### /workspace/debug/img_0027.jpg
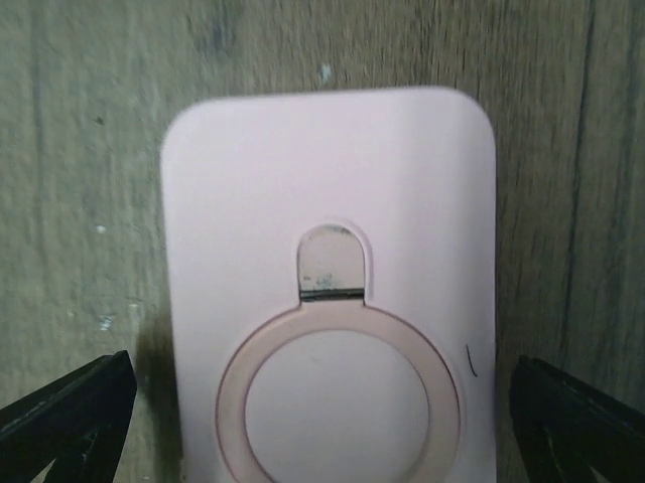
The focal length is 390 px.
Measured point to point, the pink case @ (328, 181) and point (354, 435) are 0.059m apart.
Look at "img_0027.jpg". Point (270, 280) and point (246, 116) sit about 0.037m from each other.
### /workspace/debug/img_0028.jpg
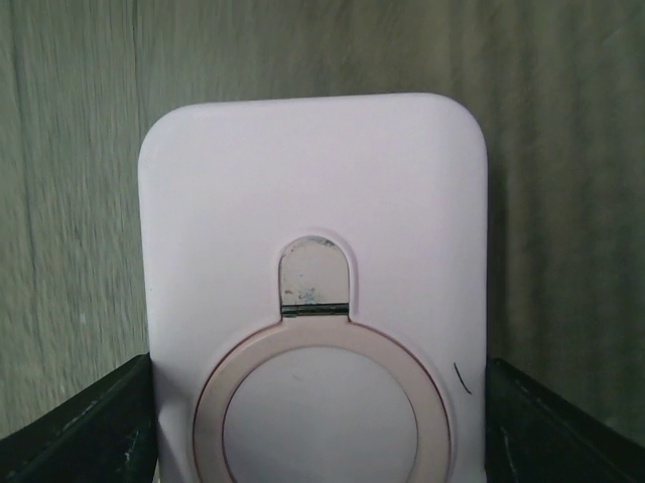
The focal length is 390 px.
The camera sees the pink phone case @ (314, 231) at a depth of 0.083m.
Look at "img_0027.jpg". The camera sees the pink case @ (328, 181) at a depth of 0.087m.
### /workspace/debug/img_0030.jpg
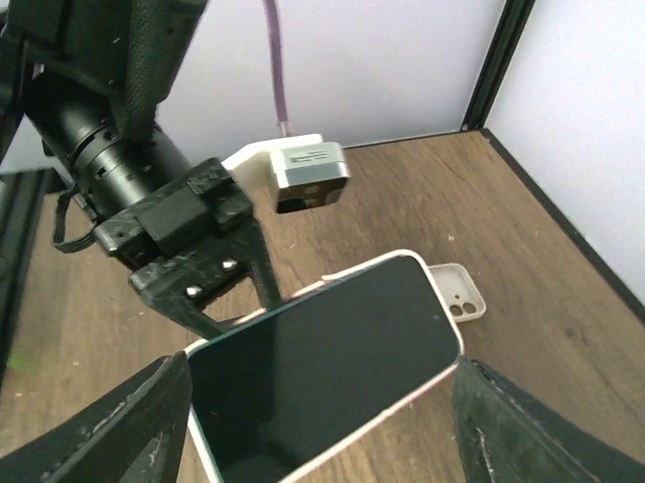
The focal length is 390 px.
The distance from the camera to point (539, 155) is 0.622m.
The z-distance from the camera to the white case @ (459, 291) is 0.482m.
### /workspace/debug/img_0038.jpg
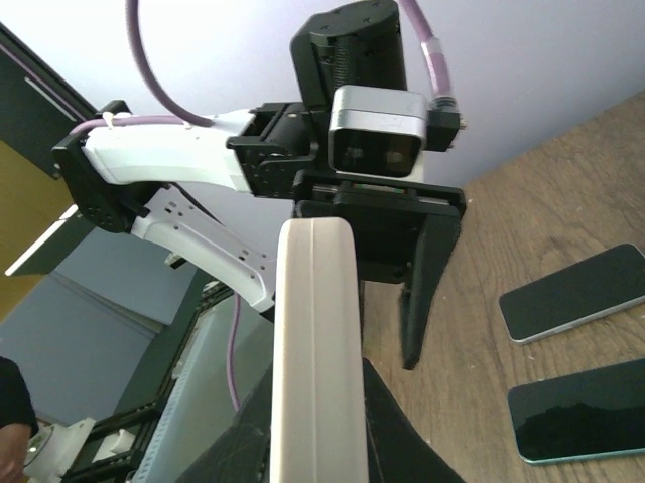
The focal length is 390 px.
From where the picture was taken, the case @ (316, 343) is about 0.056m away.
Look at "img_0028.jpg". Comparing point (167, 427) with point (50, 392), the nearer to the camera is point (167, 427).
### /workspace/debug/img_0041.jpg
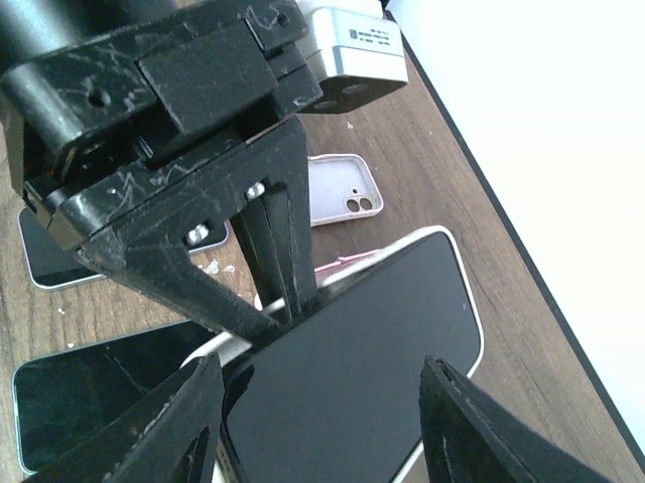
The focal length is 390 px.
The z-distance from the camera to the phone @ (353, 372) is 0.135m.
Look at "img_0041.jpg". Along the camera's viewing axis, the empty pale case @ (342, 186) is 0.426m out.
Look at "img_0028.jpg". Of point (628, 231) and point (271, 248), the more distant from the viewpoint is point (628, 231).
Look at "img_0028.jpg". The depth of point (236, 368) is 0.083m.
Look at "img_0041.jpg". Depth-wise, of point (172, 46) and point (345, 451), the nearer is point (172, 46).
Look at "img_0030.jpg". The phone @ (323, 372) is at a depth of 0.195m.
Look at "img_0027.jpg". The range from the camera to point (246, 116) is 0.088m.
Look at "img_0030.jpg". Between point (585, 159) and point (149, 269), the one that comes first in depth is point (149, 269).
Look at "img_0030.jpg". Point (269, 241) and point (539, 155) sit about 0.450m from each other.
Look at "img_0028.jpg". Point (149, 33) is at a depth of 0.125m.
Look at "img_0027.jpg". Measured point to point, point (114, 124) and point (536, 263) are 0.113m apart.
